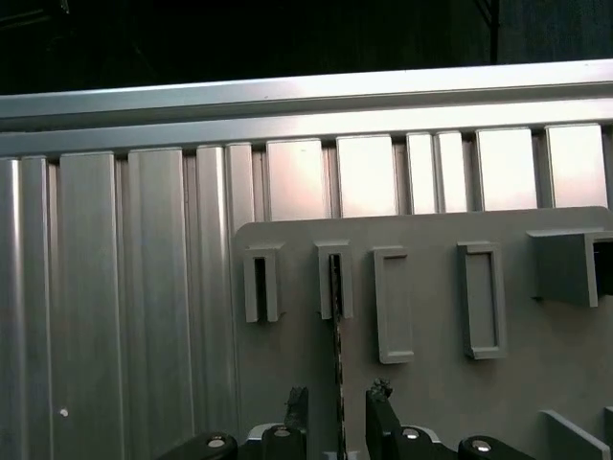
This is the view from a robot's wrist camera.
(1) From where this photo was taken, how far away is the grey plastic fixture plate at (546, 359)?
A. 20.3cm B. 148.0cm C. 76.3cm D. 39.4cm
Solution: A
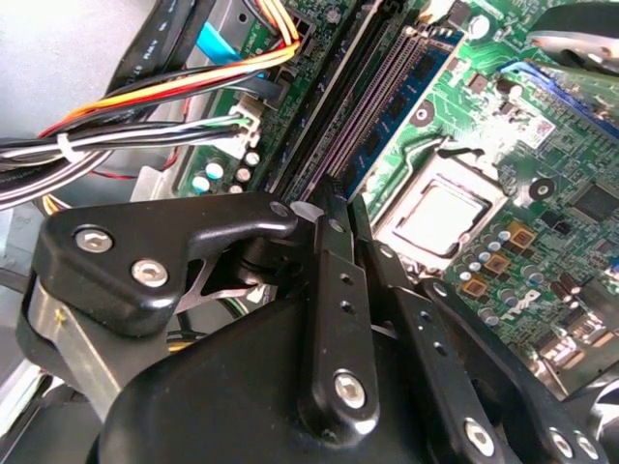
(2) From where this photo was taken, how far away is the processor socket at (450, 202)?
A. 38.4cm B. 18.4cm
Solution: B
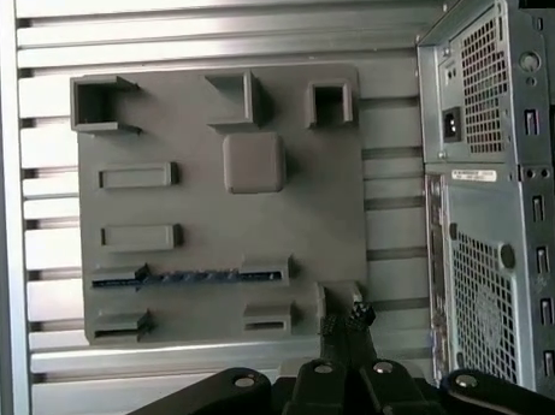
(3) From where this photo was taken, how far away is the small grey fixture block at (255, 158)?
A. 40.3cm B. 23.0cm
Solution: B
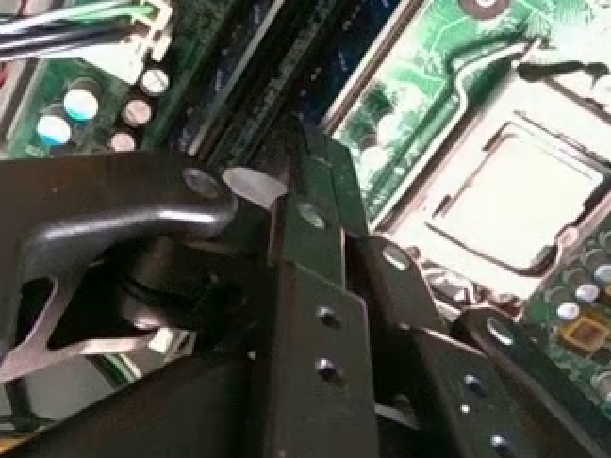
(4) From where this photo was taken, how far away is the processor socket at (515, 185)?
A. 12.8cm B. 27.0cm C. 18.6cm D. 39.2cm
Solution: C
